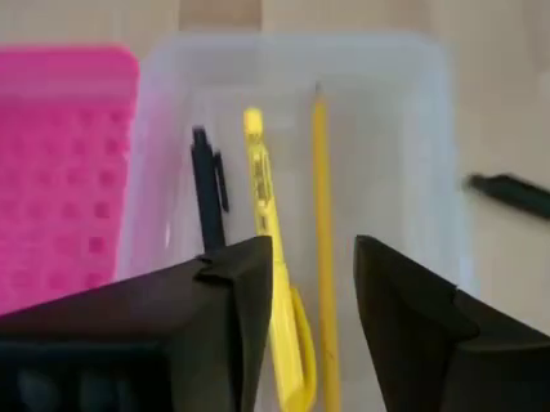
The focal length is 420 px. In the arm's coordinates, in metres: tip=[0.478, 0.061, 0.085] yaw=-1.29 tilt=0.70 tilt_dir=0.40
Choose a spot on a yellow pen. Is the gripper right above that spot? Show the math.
Yellow pen: pixel (290, 334)
Where the gripper would land: (320, 287)
Gap right in the picture ≈ -0.013 m
Gap up in the picture ≈ -0.019 m
Picture right, in the arm's axes = (cos(yaw), sin(yaw)) = (cos(-1.29), sin(-1.29)) = (0.277, -0.961)
Picture up, in the arm's axes = (-sin(yaw), cos(yaw)) = (0.961, 0.277)
Move = gap right × picture right + gap up × picture up = -0.013 × (0.277, -0.961) + (-0.019) × (0.961, 0.277) = (-0.022, 0.007) m
Goal = tip + move = (0.478, 0.061) + (-0.022, 0.007) = (0.456, 0.068) m
Distance to move = √((-0.022)² + 0.007²) = 0.023 m
Lined up (within 0.02 m)? 0.023 ≥ 0.02, so no
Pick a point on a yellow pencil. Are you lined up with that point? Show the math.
Yellow pencil: pixel (318, 113)
Where the gripper would land: (320, 287)
Gap right in the picture ≈ 0.003 m
Gap up in the picture ≈ 0.081 m
Picture right, in the arm's axes = (cos(yaw), sin(yaw)) = (cos(-1.29), sin(-1.29)) = (0.277, -0.961)
Picture up, in the arm's axes = (-sin(yaw), cos(yaw)) = (0.961, 0.277)
Move = gap right × picture right + gap up × picture up = 0.003 × (0.277, -0.961) + 0.081 × (0.961, 0.277) = (0.079, 0.020) m
Goal = tip + move = (0.478, 0.061) + (0.079, 0.020) = (0.557, 0.081) m
Distance to move = √(0.079² + 0.020²) = 0.081 m
Lined up (within 0.02 m)? 0.081 ≥ 0.02, so no
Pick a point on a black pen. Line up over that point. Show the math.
Black pen: pixel (519, 193)
Where the gripper would land: (320, 287)
Gap right in the picture ≈ 0.090 m
Gap up in the picture ≈ 0.039 m
Picture right, in the arm's axes = (cos(yaw), sin(yaw)) = (cos(-1.29), sin(-1.29)) = (0.277, -0.961)
Picture up, in the arm's axes = (-sin(yaw), cos(yaw)) = (0.961, 0.277)
Move = gap right × picture right + gap up × picture up = 0.090 × (0.277, -0.961) + 0.039 × (0.961, 0.277) = (0.062, -0.076) m
Goal = tip + move = (0.478, 0.061) + (0.062, -0.076) = (0.540, -0.015) m
Distance to move = √(0.062² + (-0.076)²) = 0.098 m
Already lined up (within 0.02 m)? 0.098 ≥ 0.02, so no
